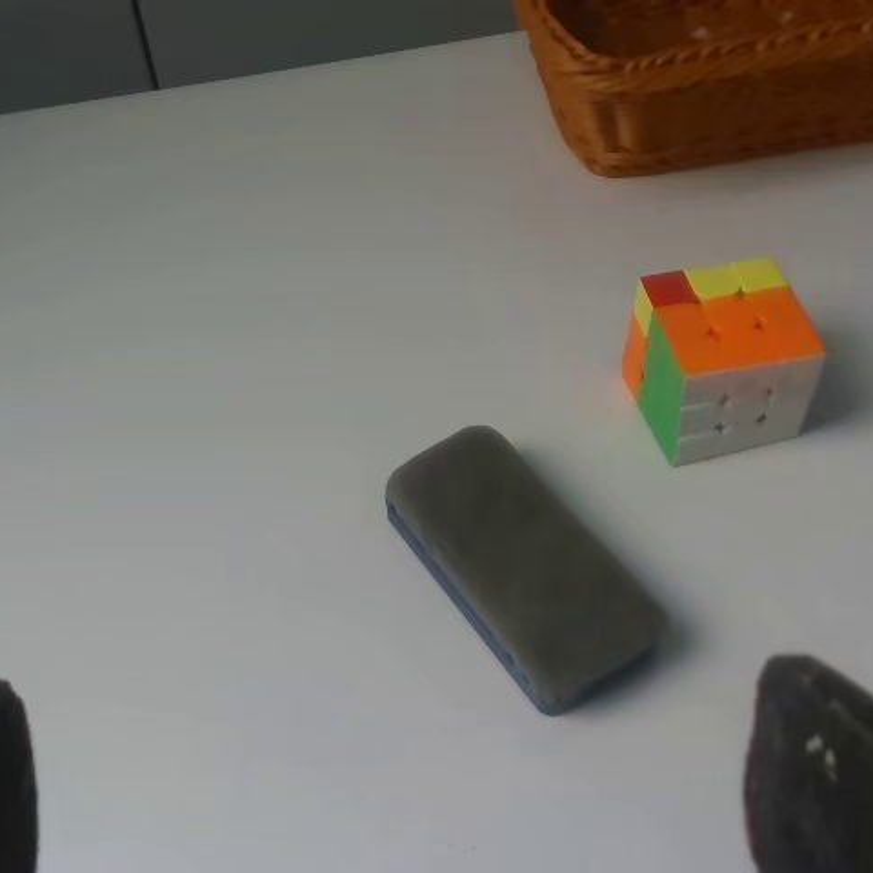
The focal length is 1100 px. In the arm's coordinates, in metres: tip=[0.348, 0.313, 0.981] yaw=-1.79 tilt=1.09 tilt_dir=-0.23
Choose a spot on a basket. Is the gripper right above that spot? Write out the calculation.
Basket: pixel (661, 86)
Spot straight below the gripper: below the image
Gap right in the image ≈ 0.141 m
Gap up in the image ≈ 0.374 m
Image right, in the arm's axes = (cos(yaw), sin(yaw)) = (cos(-1.79), sin(-1.79)) = (-0.217, -0.976)
Image up, in the arm's axes = (-sin(yaw), cos(yaw)) = (0.976, -0.217)
Move = gap right * image right + gap up * image up = 0.141 * (-0.217, -0.976) + 0.374 * (0.976, -0.217) = (0.334, -0.219) m
Target = tip + move = (0.348, 0.313) + (0.334, -0.219) = (0.682, 0.094) m
Length of the move = sqrt(0.334^2 + (-0.219)^2) = 0.399 m
Lined up (within 0.02 m)? 0.399 >= 0.02, so no
